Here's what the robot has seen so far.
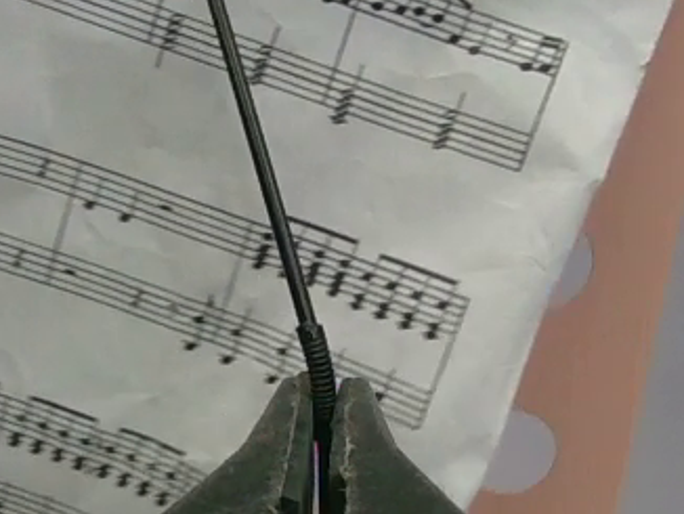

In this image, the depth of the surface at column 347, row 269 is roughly 6.2 inches.
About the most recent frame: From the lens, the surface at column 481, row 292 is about 6.2 inches away.
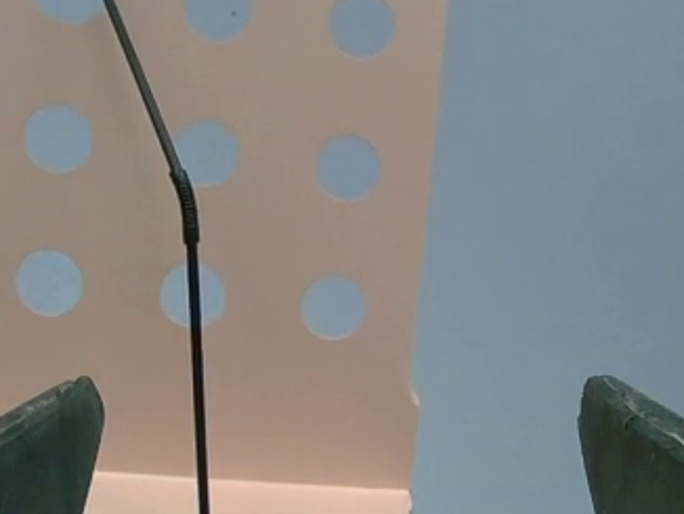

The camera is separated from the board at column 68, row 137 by 9.6 inches.
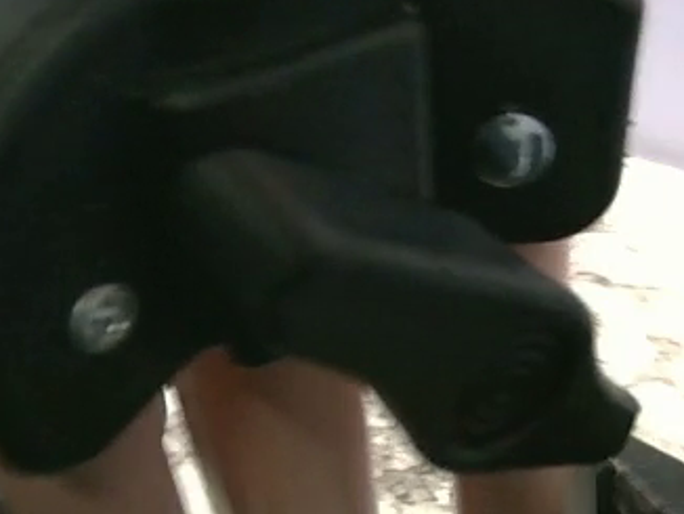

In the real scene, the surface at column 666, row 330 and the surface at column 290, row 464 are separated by 16.8 inches, point to point.
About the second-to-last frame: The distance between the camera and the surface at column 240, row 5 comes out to 9.5 inches.
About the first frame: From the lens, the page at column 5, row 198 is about 6.2 inches away.
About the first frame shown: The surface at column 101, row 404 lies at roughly 6.5 inches from the camera.
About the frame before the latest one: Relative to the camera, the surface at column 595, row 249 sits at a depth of 25.6 inches.
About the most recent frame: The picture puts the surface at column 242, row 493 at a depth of 3.3 inches.
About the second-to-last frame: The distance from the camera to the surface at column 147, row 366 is 9.9 inches.
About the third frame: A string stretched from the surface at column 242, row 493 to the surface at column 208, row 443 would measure 0.3 inches.
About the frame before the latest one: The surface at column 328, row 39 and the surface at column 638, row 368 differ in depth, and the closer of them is the surface at column 328, row 39.
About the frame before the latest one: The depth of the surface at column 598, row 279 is 26.0 inches.
